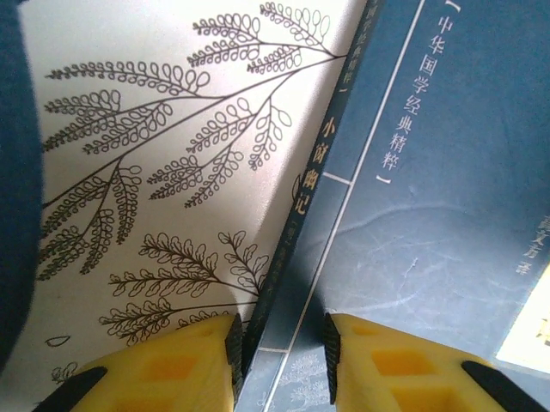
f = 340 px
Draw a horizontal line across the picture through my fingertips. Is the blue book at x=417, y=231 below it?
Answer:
no
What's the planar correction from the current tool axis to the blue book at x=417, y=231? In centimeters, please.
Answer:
right 3.9 / up 2.2
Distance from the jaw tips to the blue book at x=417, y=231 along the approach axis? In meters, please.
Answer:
0.017
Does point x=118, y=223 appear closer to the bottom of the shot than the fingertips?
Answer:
no
